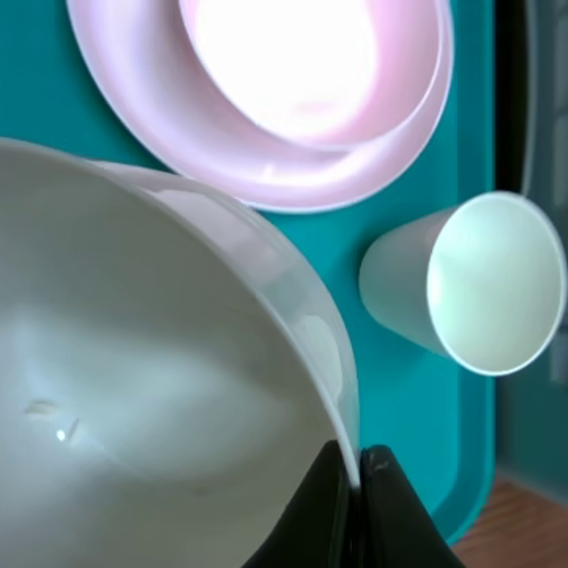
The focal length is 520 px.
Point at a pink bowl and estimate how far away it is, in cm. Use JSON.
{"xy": [322, 65], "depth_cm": 26.2}
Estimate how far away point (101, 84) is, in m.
0.211
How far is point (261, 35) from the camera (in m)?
0.248
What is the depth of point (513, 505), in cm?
33.3
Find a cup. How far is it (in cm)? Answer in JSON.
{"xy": [463, 273], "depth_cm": 28.1}
